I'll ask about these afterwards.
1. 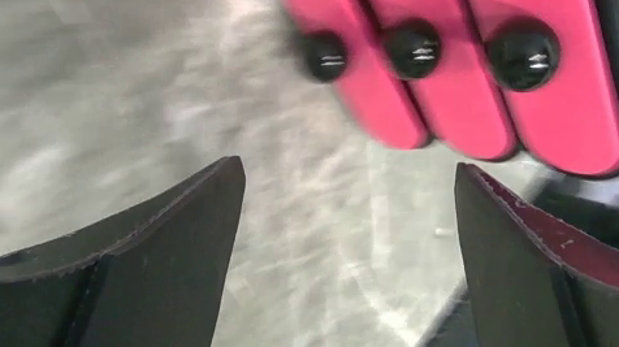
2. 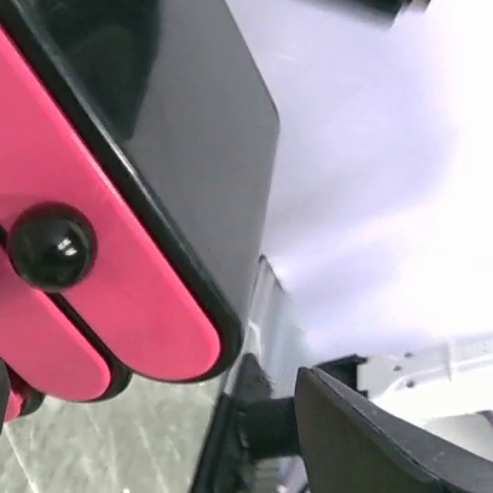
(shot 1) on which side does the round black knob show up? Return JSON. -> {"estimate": "right"}
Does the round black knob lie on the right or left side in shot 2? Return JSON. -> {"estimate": "left"}
